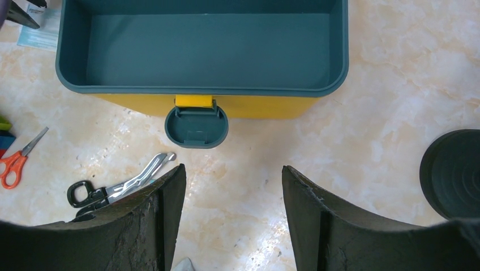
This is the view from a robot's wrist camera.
Q1. Compute the distance along the gripper's forward axis from the finger tips to the teal latch @ [195, 124].
A1. 5.0 centimetres

Q2. The teal latch @ [195, 124] — left of the gripper or not? Write 1 for yes and 0 for no.
A2. 1

